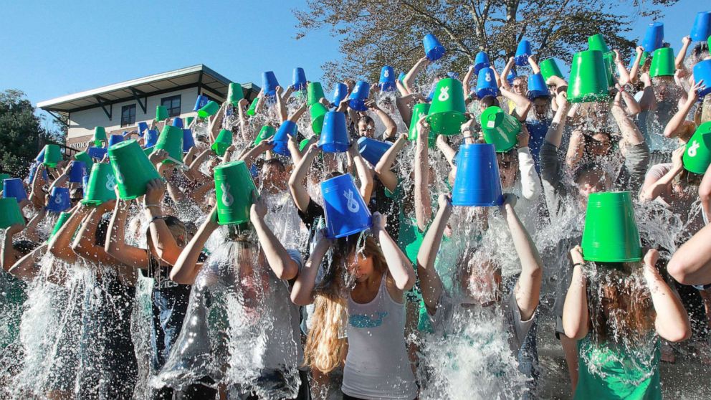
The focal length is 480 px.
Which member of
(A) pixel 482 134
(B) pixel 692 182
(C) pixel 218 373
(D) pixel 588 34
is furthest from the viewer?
(D) pixel 588 34

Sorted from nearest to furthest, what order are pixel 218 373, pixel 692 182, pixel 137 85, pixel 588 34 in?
pixel 218 373 → pixel 692 182 → pixel 588 34 → pixel 137 85

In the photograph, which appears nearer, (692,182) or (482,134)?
(692,182)

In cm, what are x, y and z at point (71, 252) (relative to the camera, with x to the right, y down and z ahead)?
(-192, 36, 325)

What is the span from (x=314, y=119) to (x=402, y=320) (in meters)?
2.79

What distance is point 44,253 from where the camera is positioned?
3635 millimetres

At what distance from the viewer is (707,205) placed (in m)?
2.17

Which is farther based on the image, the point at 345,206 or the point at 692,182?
the point at 692,182

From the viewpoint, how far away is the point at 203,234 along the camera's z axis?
2541 mm

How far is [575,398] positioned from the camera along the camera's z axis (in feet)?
7.46

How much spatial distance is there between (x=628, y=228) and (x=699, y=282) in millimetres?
467

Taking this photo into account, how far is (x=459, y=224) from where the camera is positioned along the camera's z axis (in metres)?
2.97

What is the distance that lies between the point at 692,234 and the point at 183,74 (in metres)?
22.3

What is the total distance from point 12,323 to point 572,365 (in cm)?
457

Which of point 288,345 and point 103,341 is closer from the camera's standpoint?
point 288,345

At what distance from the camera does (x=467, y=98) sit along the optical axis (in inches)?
208

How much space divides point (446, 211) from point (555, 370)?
2013 millimetres

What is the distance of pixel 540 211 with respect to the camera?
3473 mm

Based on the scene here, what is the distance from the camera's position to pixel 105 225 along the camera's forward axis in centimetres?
342

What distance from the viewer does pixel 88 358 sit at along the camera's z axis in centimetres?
308

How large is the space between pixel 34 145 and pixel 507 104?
2568 cm

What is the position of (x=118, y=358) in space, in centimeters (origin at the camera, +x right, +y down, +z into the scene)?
(-154, 103, 314)

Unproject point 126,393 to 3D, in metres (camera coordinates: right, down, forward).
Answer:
(-1.47, 1.24, 3.09)
